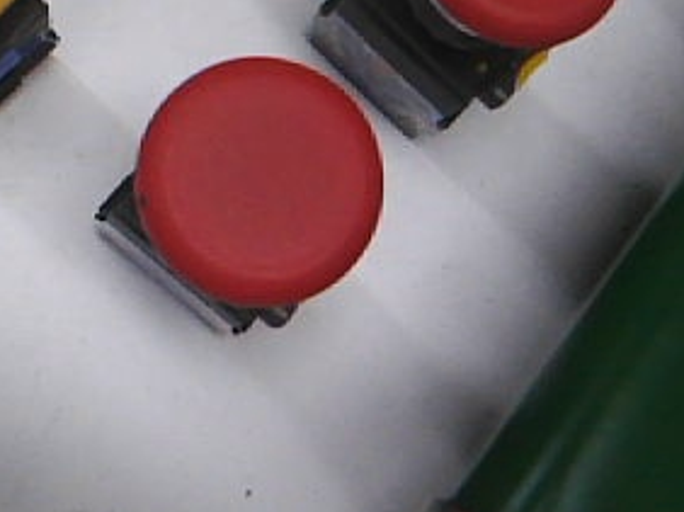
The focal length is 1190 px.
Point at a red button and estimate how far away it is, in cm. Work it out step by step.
Position in the image: (260, 158)
Opposite edges: (172, 94), (347, 269)
Size in pixels = sqrt((347 - 172)**2 + (269 - 94)**2) = 247 px
Actual size ~ 3.8 cm
Distance from the camera = focal length * actual size / size in pixels = 1190 * 3.8 / 247 = 18.3 cm
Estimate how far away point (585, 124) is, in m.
0.276
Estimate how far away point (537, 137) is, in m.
0.272
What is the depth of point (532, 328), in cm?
26.1
